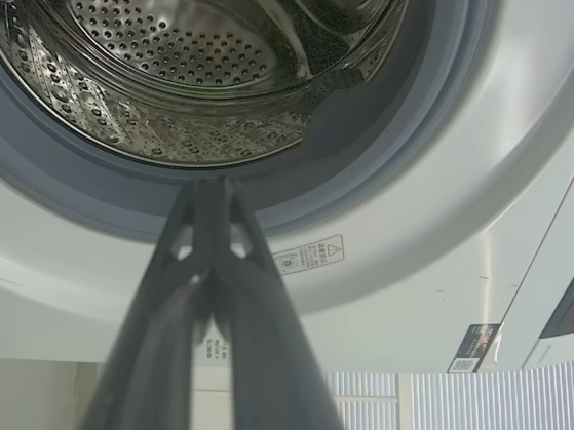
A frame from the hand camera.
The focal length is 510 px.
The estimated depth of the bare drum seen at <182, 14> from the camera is 63.8 centimeters.
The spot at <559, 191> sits 34.9 centimeters from the camera.
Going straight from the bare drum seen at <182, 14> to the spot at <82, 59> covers 14.9 centimeters.
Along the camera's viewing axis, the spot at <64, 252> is 38.1 centimeters out.
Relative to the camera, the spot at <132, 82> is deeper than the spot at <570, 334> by 22.7 centimeters.
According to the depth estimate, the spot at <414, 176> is 35.2 centimeters from the camera.
